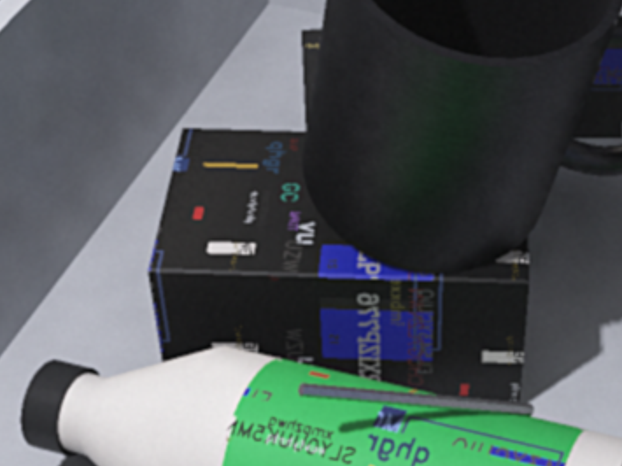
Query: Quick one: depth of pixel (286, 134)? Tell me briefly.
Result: Estimated at 21.7 inches.
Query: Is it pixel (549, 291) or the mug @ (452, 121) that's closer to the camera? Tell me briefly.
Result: The mug @ (452, 121), I think.
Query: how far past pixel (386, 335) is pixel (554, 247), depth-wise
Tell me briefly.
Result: Approximately 3.2 inches.
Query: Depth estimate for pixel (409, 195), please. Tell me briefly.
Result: The camera is 18.0 inches from pixel (409, 195).
